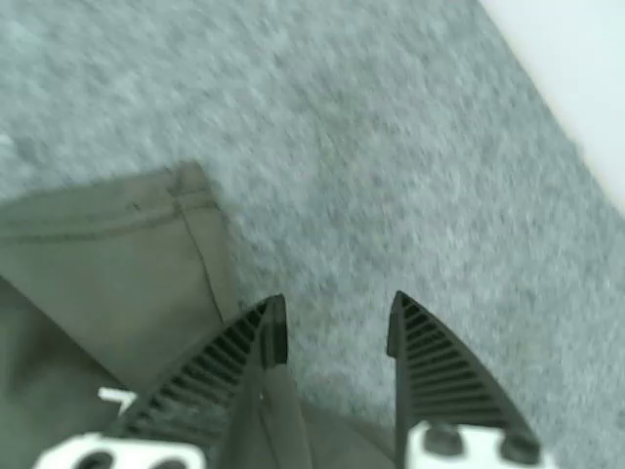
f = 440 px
the point at (453,117) camera distance: 0.229 m
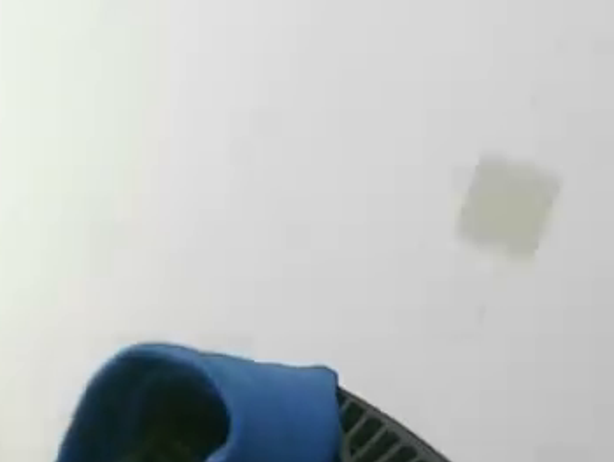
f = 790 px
the point at (272,287) camera distance: 0.619 m
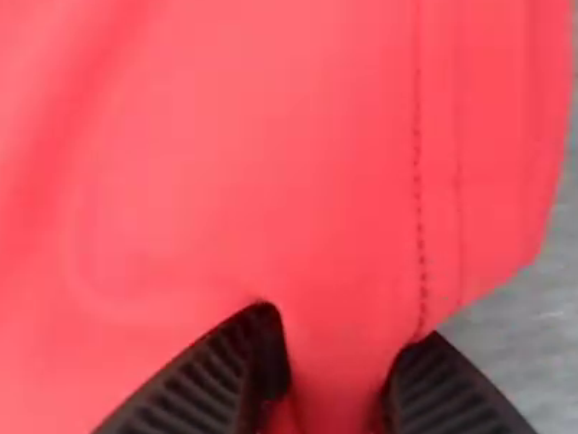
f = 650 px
the point at (81,317) camera distance: 0.169 m
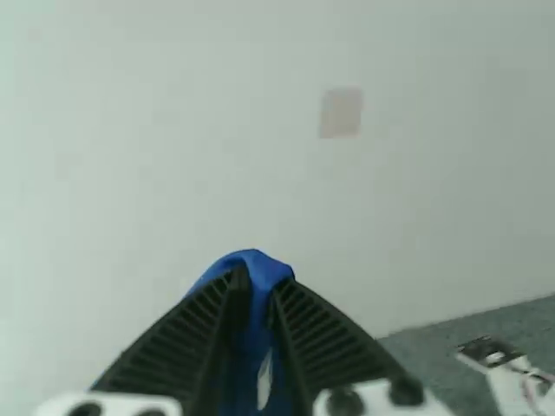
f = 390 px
the point at (109,316) camera distance: 0.556 m
